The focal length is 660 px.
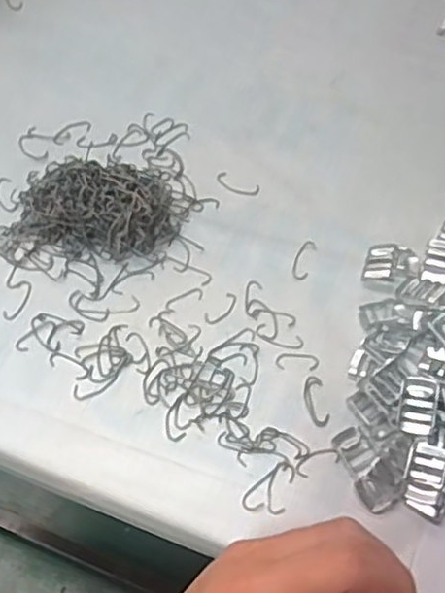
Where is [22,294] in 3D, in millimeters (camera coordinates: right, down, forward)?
(-161, -1, 537)

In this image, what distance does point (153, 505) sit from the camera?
44.8cm

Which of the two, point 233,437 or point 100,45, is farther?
point 100,45

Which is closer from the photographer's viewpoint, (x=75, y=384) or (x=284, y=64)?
(x=75, y=384)

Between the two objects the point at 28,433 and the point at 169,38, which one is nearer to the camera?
the point at 28,433

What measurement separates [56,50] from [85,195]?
23.5cm

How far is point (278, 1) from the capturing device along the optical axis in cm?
73.2

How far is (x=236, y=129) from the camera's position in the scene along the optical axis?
0.630 meters

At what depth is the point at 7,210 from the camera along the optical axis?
57.9 centimetres

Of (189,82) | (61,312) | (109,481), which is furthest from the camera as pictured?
(189,82)

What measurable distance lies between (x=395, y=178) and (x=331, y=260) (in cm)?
11.8

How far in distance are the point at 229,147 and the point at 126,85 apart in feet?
0.423

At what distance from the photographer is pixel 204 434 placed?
1.539 ft

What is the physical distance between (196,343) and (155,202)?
0.427 feet

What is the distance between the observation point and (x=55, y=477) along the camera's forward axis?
45.9 centimetres

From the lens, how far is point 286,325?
1.698 ft

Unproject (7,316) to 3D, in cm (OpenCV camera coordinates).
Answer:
(-17.0, 1.6, 52.4)

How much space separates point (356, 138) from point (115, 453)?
1.209 feet

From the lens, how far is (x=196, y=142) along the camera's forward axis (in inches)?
24.52

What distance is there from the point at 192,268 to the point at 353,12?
365 mm

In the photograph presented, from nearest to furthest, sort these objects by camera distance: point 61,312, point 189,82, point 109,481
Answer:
point 109,481, point 61,312, point 189,82

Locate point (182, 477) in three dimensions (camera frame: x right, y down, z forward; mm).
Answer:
(-28, 126, 454)

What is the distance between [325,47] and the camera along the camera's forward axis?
2.278 feet
